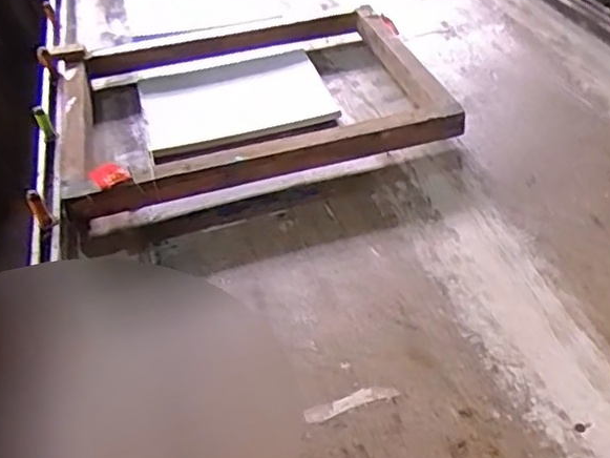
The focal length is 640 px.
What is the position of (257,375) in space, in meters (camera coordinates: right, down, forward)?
(-0.044, 0.137, 0.602)

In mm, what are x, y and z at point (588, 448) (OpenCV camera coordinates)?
(232, 180, 503)

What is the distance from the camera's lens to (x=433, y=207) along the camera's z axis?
2.476ft

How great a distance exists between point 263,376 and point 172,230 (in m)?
0.253

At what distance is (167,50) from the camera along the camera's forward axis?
1068mm

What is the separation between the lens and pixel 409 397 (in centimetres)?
55.8

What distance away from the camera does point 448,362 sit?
1.914 feet

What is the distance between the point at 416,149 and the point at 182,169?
29.9 centimetres

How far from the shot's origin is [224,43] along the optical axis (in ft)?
3.572

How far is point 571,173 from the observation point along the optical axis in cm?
76.0

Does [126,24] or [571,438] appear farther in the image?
[126,24]

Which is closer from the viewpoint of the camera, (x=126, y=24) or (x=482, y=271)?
(x=482, y=271)

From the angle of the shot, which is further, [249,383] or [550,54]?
[550,54]

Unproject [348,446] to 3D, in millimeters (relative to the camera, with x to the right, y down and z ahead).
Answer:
(36, 184, 535)

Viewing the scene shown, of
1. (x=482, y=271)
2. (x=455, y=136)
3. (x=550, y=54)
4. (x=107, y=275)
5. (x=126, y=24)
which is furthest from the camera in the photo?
(x=126, y=24)

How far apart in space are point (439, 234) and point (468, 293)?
3.79 inches

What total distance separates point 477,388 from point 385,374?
8.3cm

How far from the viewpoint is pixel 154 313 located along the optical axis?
0.684 meters

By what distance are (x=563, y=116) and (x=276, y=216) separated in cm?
42.7

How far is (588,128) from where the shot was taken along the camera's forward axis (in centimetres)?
83.5

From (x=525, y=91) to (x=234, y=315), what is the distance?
0.569 meters

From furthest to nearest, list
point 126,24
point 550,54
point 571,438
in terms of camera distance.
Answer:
point 126,24
point 550,54
point 571,438

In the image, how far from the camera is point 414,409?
55.0 centimetres
